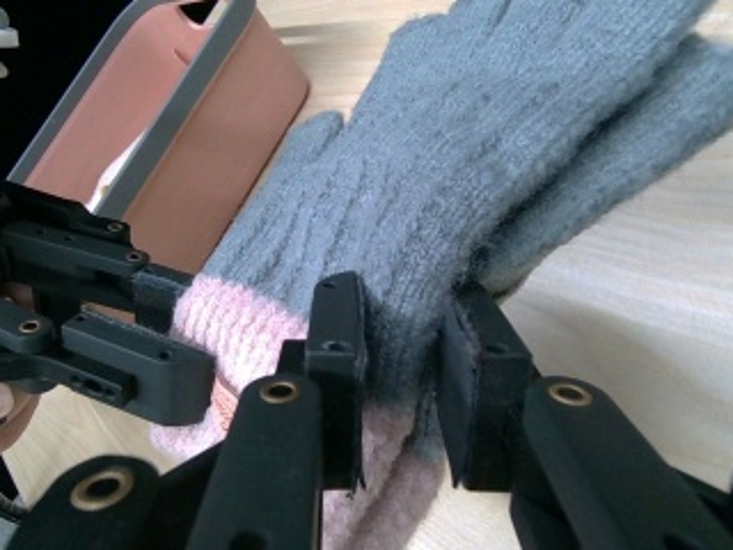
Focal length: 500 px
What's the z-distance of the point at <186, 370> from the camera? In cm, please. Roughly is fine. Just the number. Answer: 13
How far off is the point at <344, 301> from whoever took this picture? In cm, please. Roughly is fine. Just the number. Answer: 9
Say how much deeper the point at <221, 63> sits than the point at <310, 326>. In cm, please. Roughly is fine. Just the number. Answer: 23
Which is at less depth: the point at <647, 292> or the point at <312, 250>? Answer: point at <312, 250>
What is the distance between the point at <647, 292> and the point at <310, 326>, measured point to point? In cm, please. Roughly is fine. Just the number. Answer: 17
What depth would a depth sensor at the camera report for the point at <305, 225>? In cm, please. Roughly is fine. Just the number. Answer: 12
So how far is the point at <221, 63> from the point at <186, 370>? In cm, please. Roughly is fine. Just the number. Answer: 25
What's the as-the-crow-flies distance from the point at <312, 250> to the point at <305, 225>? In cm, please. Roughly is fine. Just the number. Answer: 1
